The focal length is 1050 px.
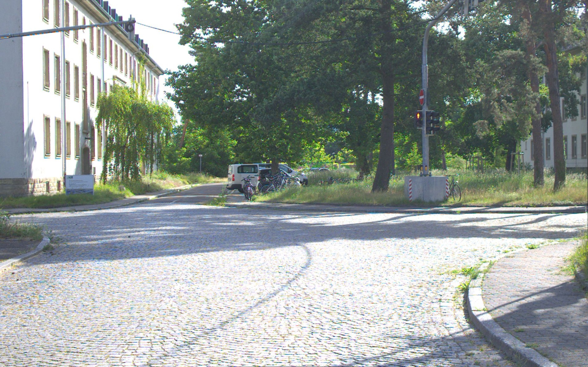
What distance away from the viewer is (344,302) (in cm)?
1202

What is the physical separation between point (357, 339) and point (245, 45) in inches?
1862

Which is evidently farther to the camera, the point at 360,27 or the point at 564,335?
the point at 360,27

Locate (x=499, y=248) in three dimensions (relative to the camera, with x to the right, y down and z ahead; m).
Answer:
(3.93, 1.29, 19.85)

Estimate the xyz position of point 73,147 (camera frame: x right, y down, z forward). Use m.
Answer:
(-12.24, -1.81, 58.71)

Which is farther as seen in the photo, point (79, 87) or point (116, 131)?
point (116, 131)

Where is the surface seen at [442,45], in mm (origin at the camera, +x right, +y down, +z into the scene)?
(5825, -5168, 40642)

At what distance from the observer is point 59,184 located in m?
54.9

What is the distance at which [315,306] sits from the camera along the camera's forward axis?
11653mm

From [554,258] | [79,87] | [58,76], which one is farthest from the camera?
[79,87]

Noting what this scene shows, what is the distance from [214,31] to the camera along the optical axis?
6262 centimetres

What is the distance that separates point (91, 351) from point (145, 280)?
17.8ft

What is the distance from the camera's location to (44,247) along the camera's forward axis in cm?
1971

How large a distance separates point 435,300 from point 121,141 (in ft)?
189

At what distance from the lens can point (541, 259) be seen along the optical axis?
16.8m

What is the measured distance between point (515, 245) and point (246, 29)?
39.2 m

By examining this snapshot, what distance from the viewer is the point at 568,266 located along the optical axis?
15.3m

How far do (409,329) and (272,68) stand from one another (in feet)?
158

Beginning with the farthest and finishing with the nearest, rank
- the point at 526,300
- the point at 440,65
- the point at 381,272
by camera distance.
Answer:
the point at 440,65, the point at 381,272, the point at 526,300

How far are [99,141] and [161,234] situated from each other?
45555 millimetres

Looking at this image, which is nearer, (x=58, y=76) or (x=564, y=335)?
(x=564, y=335)

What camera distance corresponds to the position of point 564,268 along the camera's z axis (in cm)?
1503

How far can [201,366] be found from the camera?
808 cm
